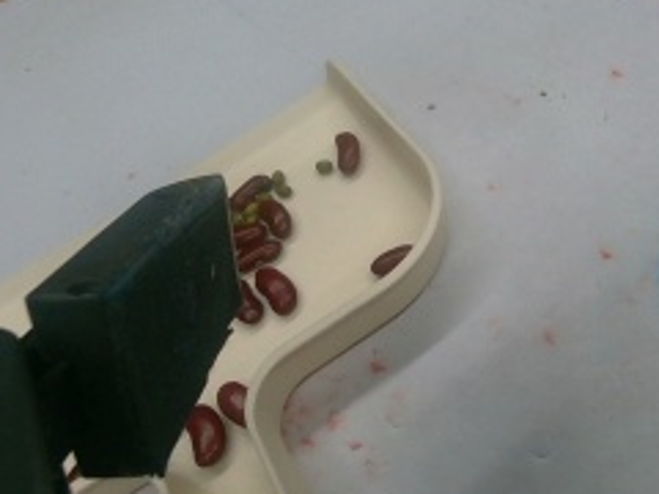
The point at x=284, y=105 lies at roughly 23.4 cm from the camera.
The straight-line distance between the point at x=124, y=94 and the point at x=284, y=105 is 8.1 cm.
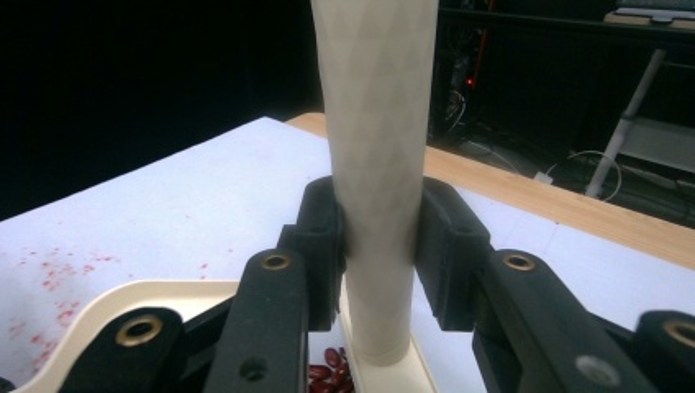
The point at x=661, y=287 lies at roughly 25.7 cm from the camera.
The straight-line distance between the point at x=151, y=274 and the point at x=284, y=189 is 14.4 cm.
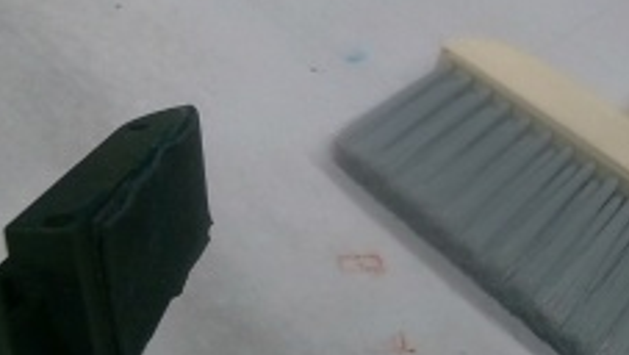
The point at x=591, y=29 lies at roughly 31.5 cm from the camera.
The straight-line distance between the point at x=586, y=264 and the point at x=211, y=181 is 12.1 cm.
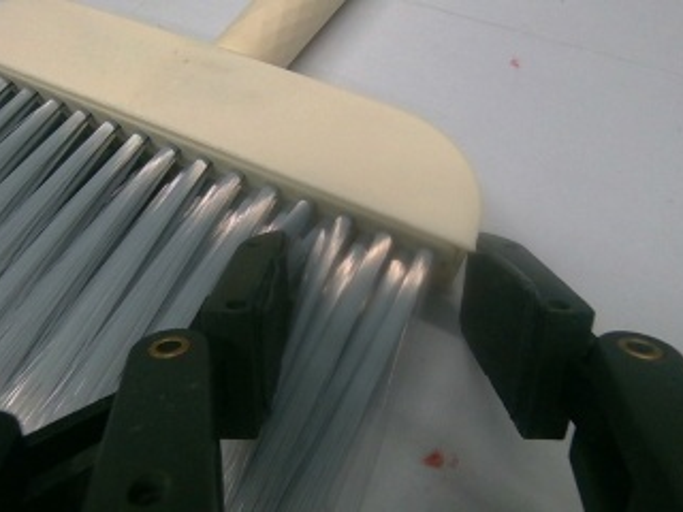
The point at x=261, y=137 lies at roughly 10.9 cm from the camera.
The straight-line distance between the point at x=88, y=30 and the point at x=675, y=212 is 16.7 cm.
